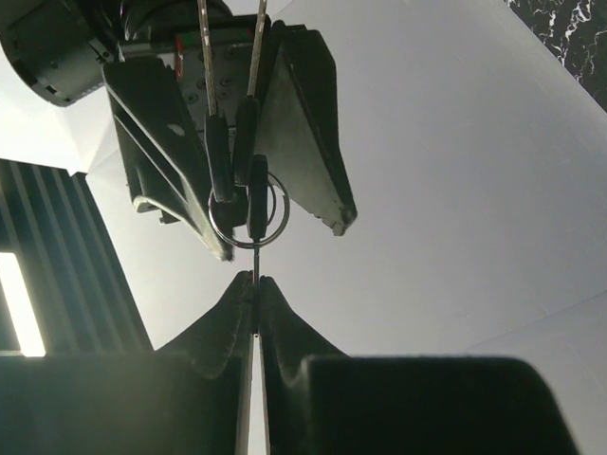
Please tell me the depth of the surface at [506, 188] as seen from the camera. Reply in plain English. It's roughly 72.5 cm from the lens.
Find the distance between the surface at [262, 172] and the surface at [506, 188]. Reply in plain English. approx 69.4 cm
I want the one farther from the camera, the surface at [321, 68] or the surface at [442, 253]. Reply in plain English. The more distant is the surface at [442, 253].
